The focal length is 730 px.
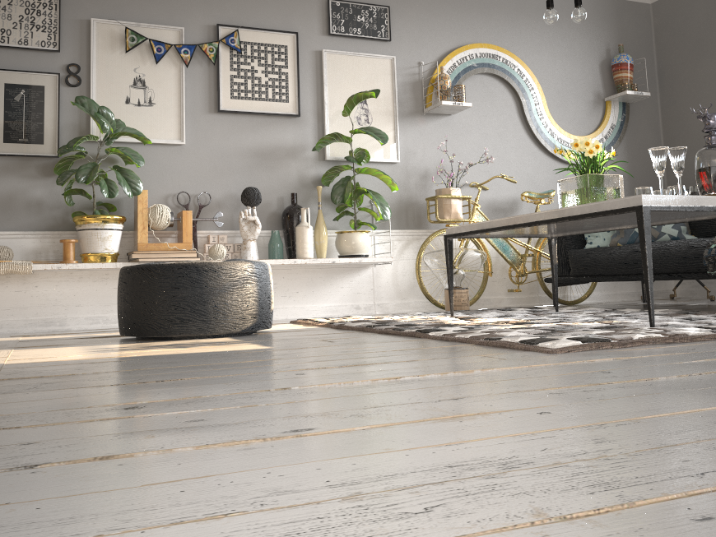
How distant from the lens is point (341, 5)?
203 inches

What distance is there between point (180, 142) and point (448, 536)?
433 cm

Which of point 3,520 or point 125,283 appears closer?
point 3,520

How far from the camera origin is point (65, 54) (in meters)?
4.43

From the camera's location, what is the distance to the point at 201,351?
2579mm

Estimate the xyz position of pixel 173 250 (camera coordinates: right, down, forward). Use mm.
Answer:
(-1119, -111, 4406)

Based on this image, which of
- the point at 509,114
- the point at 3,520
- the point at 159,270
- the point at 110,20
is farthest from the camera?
the point at 509,114

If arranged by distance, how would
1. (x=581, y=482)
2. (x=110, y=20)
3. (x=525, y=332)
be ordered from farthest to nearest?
(x=110, y=20)
(x=525, y=332)
(x=581, y=482)

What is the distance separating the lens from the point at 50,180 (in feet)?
14.4

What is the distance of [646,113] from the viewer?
6279mm

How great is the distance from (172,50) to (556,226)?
2.76m

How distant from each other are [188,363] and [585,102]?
484 cm

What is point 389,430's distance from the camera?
3.60 feet

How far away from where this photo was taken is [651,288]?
2.66 m

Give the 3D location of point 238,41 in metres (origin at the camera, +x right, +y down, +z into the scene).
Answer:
(-0.81, -1.54, 4.83)

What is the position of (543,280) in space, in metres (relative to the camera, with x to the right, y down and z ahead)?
(1.46, 0.09, 5.77)

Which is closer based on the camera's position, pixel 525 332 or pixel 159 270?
pixel 525 332

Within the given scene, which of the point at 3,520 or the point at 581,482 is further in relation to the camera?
the point at 581,482

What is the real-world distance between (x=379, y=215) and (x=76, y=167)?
1948mm

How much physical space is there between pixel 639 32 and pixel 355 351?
521 centimetres

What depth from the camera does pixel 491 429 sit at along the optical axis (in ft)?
3.53

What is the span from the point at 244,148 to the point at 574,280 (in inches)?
94.2

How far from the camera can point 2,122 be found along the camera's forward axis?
427 centimetres
